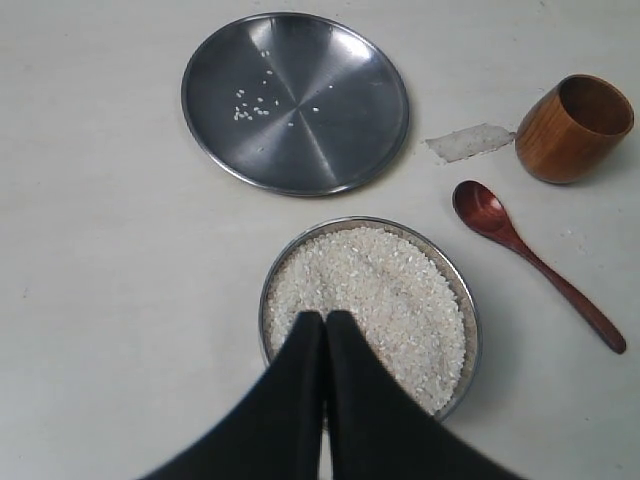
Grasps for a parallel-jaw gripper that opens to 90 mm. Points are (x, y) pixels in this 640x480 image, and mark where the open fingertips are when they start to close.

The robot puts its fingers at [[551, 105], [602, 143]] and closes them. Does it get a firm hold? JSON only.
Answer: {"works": false, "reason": "too_narrow"}

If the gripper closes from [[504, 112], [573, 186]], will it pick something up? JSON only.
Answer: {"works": false, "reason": "slips"}

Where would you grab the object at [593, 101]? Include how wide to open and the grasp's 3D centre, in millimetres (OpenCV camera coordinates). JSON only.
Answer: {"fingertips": [[534, 91], [620, 158]], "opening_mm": 90, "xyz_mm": [220, -80, 424]}

